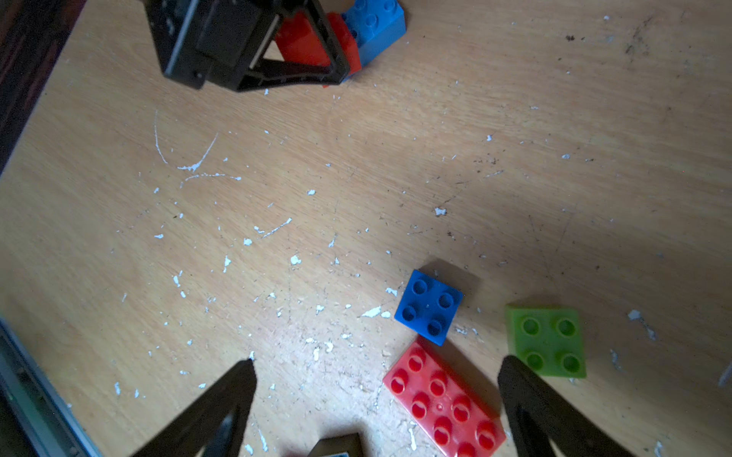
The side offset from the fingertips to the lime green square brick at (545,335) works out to 0.091 metres to the right.
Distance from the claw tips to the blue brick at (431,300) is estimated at 0.069 metres.
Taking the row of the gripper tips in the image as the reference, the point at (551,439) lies below it.
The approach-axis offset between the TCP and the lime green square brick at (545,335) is 0.034 metres.
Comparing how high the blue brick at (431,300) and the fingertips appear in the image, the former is higher.
